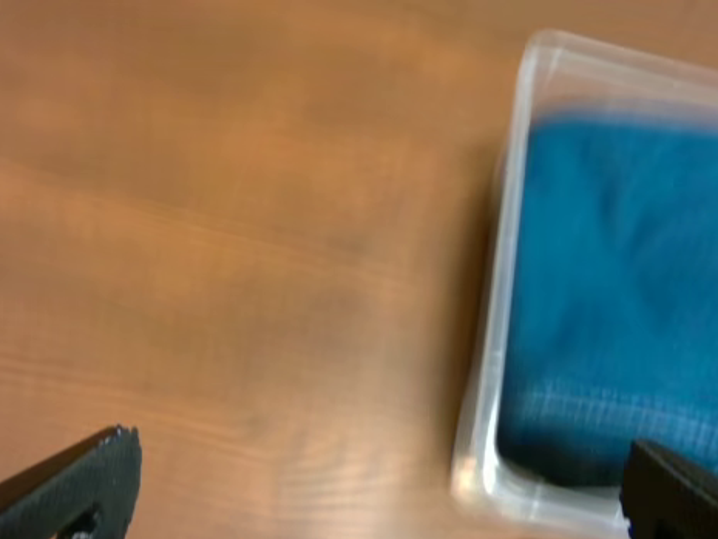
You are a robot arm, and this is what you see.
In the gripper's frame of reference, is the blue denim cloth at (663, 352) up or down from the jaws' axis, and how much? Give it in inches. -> down 4.4 inches
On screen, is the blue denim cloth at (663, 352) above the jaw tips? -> yes
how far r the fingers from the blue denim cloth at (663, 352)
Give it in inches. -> 11.5 inches
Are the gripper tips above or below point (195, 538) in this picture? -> above
